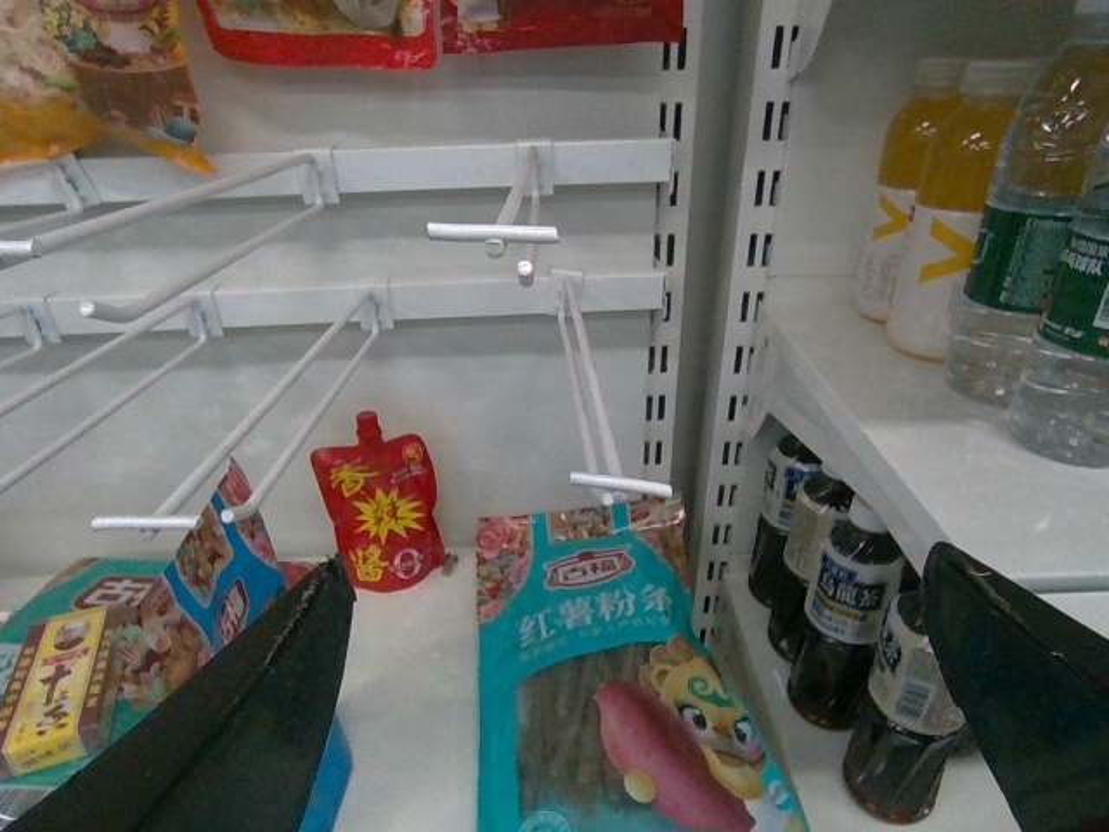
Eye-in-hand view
Query: If y grows downward from the top of the photo, does the red pouch at (378, 489) have a bigger y than the teal noodle packet at (614, 728)?
Result: no
Query: Would the teal noodle packet at (614, 728) have a bigger row number than the red pouch at (378, 489) in an image array where row 0 is the top?
Result: yes
Query: If a curtain were drawn across the photo starting from the left edge, would the red pouch at (378, 489) be hidden before the centre is?
Result: yes
Query: If a bug swapped left and right in a detector, which object would it wrongly call the right one, the teal noodle packet at (614, 728) or the red pouch at (378, 489)?
Result: the red pouch
